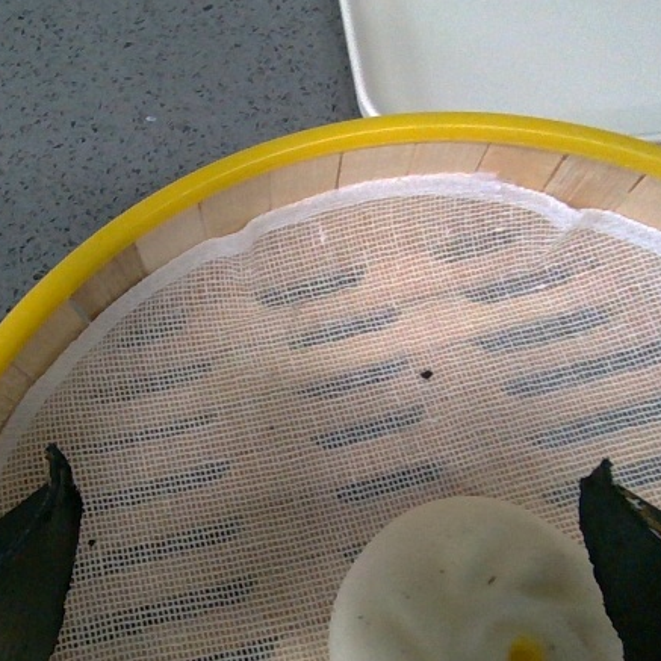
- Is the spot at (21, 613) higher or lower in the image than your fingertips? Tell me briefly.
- In the image, the spot at (21, 613) appears lower than the fingertips.
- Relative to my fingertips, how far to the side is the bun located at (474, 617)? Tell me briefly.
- Roughly 1.1 inches to the right for the bun located at (474, 617).
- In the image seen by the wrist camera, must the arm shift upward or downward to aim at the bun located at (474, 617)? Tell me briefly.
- Needs to go down.
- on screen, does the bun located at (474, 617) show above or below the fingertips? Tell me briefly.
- The bun located at (474, 617) appears below the fingertips in the photo.
